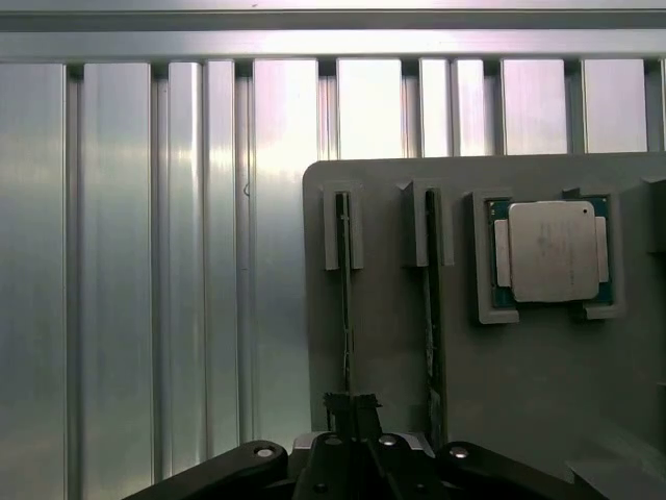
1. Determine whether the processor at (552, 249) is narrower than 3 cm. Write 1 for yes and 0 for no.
0
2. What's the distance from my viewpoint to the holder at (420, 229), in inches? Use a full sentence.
The holder at (420, 229) sits 6.5 in from the camera.
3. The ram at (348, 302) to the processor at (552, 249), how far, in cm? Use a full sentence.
The direct distance between the ram at (348, 302) and the processor at (552, 249) works out to 8.8 cm.
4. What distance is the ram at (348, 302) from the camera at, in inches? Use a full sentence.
The camera is separated from the ram at (348, 302) by 6.6 in.
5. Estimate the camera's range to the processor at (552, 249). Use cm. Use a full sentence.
The range from the camera to the processor at (552, 249) is 17.0 cm.
